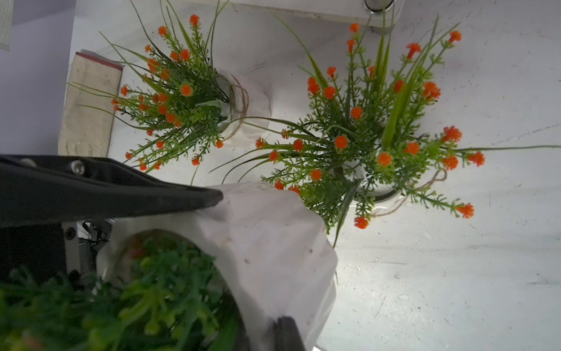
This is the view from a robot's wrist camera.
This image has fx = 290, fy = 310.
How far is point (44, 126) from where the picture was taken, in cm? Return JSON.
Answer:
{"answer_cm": 60.7}
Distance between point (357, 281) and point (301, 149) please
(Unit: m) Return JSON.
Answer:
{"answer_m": 0.212}
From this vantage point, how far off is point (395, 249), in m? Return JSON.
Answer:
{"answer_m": 0.348}
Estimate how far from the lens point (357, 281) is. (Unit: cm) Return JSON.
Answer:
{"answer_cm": 36.6}
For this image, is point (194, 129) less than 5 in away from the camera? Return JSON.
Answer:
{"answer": false}
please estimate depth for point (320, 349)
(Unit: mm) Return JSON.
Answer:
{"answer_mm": 391}
